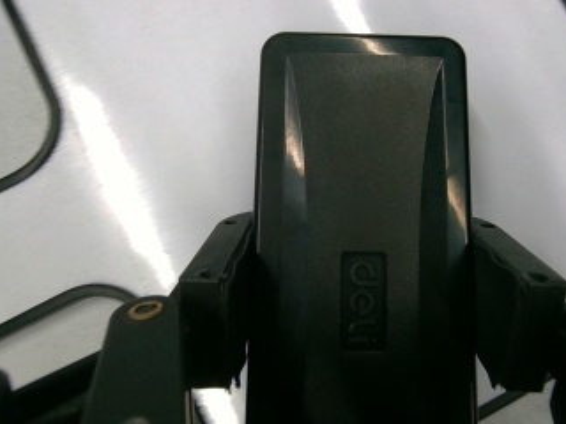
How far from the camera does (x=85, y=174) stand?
121 mm

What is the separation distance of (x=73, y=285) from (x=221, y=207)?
0.158 ft

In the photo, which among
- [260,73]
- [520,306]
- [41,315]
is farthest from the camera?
[41,315]

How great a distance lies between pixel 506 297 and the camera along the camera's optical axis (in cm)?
6.3

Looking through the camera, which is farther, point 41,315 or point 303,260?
point 41,315

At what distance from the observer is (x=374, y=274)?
0.07 metres

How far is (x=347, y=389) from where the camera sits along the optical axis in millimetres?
68

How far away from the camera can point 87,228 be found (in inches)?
4.66

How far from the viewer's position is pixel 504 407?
94 mm

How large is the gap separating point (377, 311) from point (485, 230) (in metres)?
0.03

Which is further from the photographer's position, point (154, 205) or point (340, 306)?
point (154, 205)

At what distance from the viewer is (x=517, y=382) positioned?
0.06m

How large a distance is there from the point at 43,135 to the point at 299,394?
0.11 metres

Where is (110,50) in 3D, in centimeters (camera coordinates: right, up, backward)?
(-5.4, 5.1, -12.6)

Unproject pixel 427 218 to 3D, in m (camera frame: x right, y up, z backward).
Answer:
(0.028, -0.001, -0.073)

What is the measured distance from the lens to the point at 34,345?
0.380 ft

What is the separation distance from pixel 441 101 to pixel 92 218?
101 millimetres

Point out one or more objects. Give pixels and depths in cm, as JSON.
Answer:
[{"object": "eraser", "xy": [361, 219], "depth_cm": 7.3}]
